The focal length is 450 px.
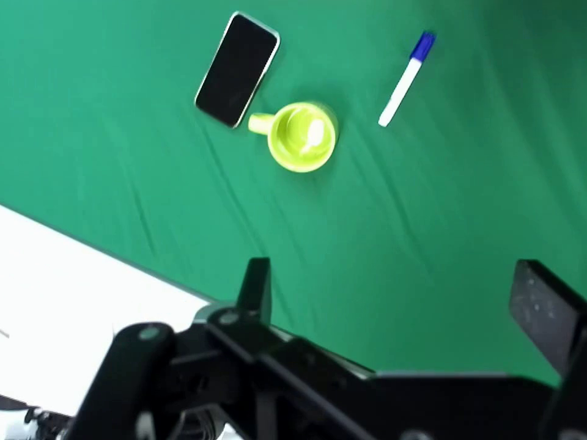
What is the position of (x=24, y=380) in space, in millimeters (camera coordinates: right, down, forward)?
(-534, 319, 910)

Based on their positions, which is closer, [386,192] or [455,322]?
[386,192]

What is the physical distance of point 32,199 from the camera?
0.776 m

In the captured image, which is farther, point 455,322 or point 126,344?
point 455,322

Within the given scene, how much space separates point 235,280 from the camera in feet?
2.490

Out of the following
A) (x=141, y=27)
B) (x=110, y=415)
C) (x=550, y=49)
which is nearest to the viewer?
(x=110, y=415)

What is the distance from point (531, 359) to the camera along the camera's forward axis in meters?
0.714

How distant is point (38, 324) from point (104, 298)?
0.157 metres

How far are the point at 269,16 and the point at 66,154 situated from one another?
0.393 metres

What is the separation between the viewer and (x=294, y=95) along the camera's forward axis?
64.5 cm

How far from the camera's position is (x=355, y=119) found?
641mm

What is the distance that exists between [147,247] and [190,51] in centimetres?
32.5

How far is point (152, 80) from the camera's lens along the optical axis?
0.675 m

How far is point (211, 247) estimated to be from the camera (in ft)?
2.449

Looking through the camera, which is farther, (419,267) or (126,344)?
(419,267)

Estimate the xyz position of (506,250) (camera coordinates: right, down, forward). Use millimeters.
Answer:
(320, 46, 662)

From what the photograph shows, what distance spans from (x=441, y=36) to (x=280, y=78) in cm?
22.4

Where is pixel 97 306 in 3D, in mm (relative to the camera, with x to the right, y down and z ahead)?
(-352, 156, 821)

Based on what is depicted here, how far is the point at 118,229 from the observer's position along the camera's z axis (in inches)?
30.09

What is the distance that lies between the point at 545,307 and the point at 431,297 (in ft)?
1.971

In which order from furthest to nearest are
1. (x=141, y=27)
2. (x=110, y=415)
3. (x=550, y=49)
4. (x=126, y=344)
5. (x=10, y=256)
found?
(x=10, y=256) > (x=141, y=27) > (x=550, y=49) > (x=126, y=344) > (x=110, y=415)

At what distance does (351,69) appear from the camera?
621 mm

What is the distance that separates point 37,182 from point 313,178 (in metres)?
0.463
